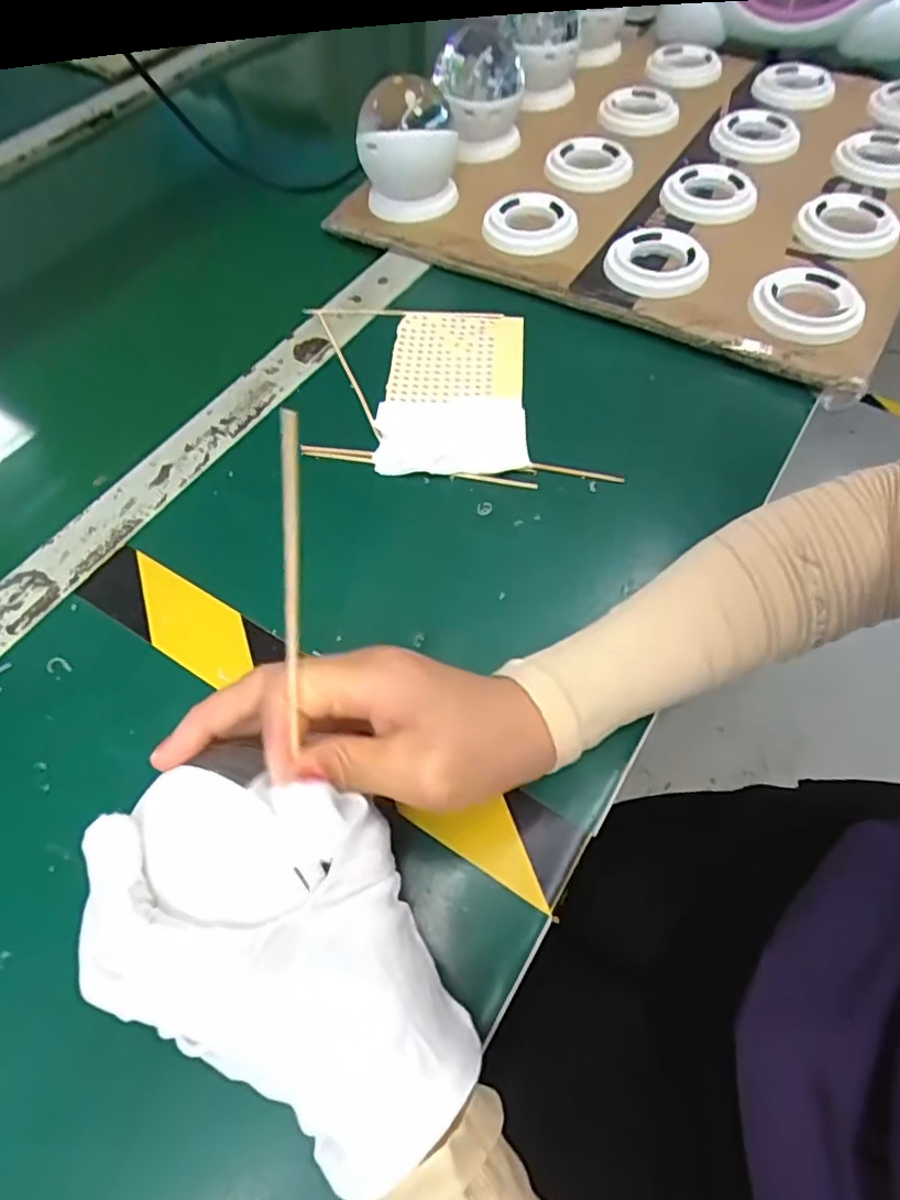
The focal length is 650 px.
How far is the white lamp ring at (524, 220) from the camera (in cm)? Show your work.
Edges: (482, 224), (578, 224)
Real span ≈ 7.5 cm
Apparent span = 578 − 482 = 96 px
Depth = focal length × real span ÷ apparent span = 650 × 7.5 ÷ 96 = 50.8 cm
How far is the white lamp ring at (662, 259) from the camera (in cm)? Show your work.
Edges: (602, 263), (709, 263)
Real span ≈ 7.6 cm
Apparent span = 709 − 602 = 107 px
Depth = focal length × real span ÷ apparent span = 650 × 7.6 ÷ 107 = 46.2 cm
